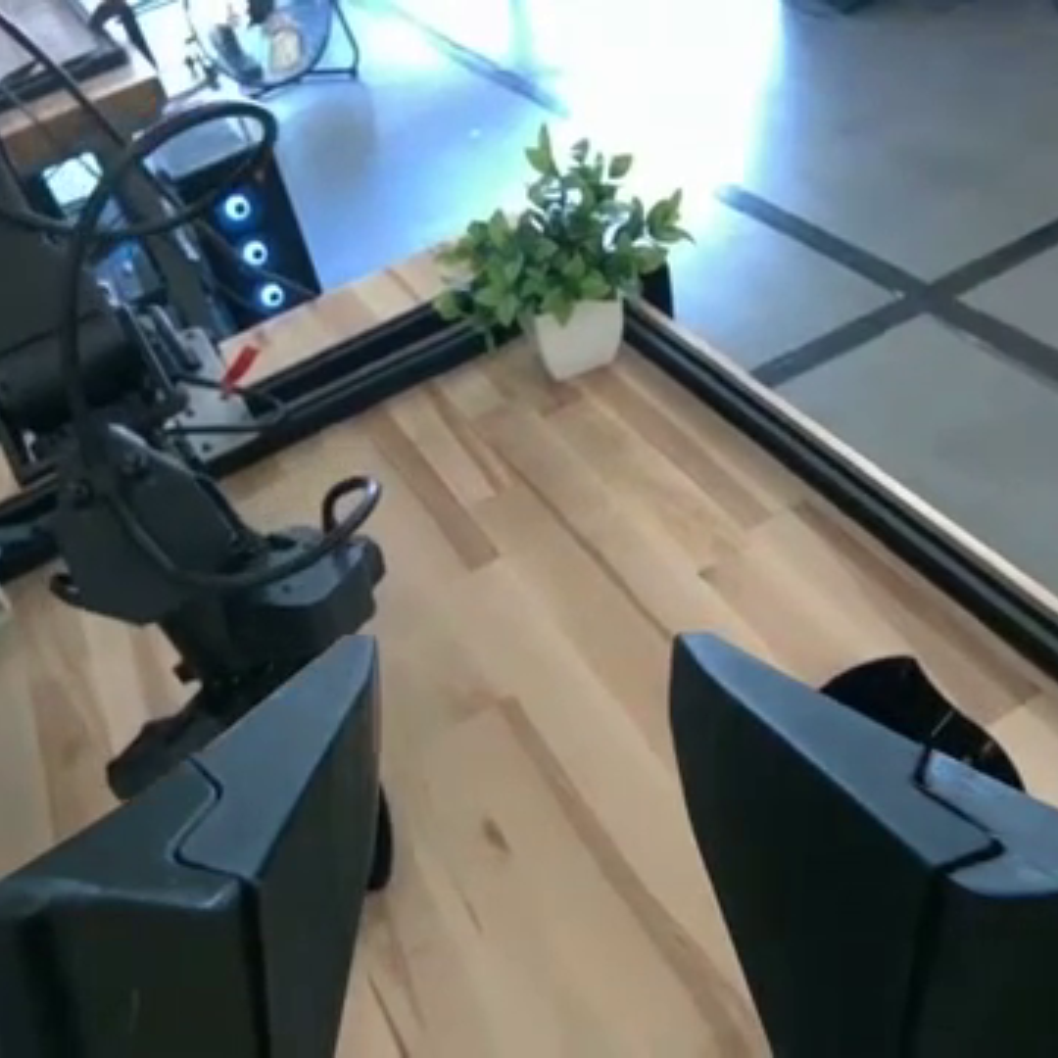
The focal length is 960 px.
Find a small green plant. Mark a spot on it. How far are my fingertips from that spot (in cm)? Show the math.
Where the fingertips would meet: at (549, 684), depth ≈ 10.9 cm
Small green plant: at (551, 260), depth ≈ 63.2 cm
Forward = object depth - fingertip depth = 63.2 - 10.9 = 52.3 cm
Right of the fingertips ≈ 5.2 cm
Down from the fingertips ≈ -19.1 cm
Total distance = √(forward² + right² + down²) = √(52.3² + 5.2² + (-19.1)²) = 55.9 cm
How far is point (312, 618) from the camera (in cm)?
43.7
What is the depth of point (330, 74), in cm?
380.7
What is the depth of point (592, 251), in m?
0.633
